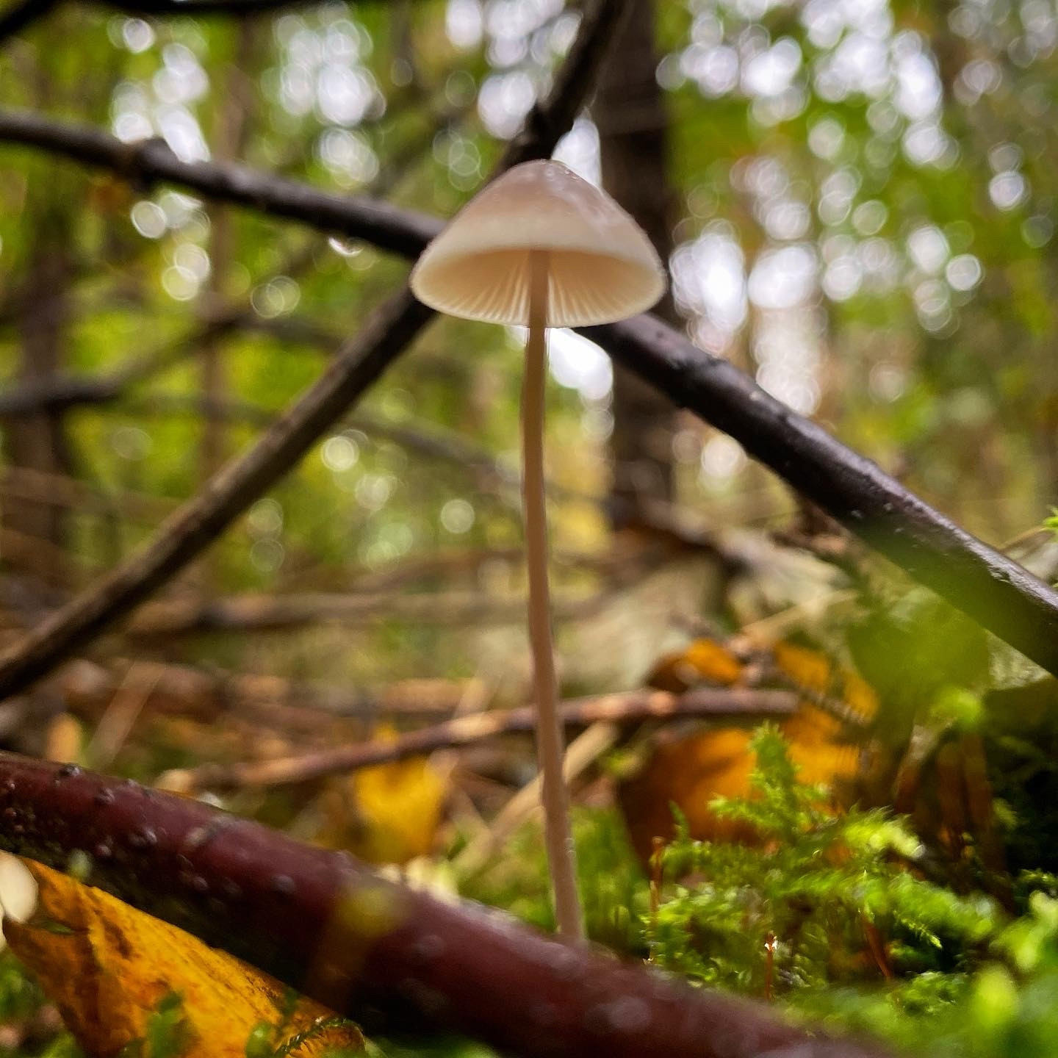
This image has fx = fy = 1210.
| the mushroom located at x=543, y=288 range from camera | 0.117 meters |
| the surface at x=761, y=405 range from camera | 0.114 meters |
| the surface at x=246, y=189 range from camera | 0.154 meters |
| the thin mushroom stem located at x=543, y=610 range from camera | 0.110 meters |
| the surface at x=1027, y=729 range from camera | 0.117 meters |
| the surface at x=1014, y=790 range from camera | 0.115 meters |
